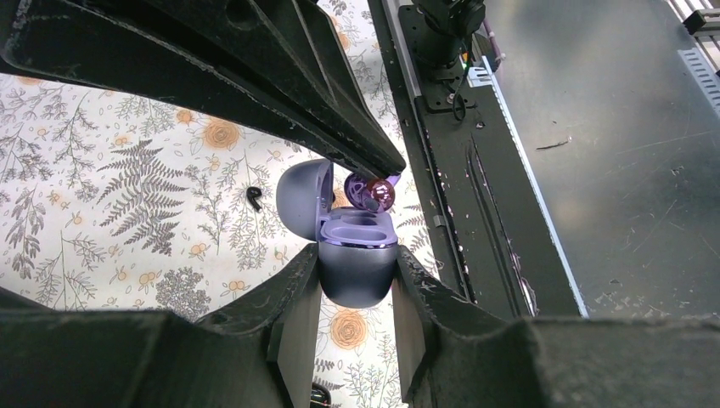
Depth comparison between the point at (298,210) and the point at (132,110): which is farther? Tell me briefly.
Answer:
That would be the point at (132,110).
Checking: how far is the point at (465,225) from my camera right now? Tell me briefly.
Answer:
Around 45.0cm.
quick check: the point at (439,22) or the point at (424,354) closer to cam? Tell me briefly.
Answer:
The nearer one is the point at (424,354).
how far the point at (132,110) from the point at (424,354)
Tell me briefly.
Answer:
approx 52.4cm
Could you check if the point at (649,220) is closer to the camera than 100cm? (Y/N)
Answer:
Y
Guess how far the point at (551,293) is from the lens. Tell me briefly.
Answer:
The depth is 42.4cm.
